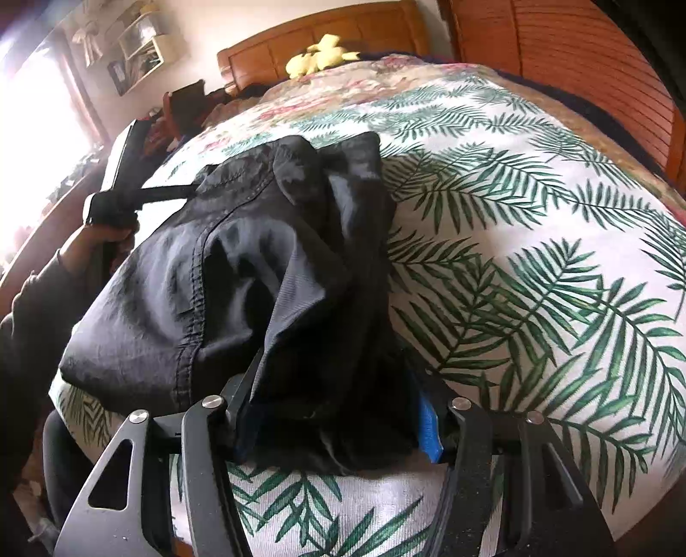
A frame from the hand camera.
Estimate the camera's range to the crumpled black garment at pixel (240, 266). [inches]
5.1 in.
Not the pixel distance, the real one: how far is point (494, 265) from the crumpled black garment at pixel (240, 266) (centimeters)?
15.7 cm.
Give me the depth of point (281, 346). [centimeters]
9.8 cm.
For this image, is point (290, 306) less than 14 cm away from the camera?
Yes.
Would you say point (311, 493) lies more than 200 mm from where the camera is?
No.
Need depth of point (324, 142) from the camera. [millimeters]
419 mm.
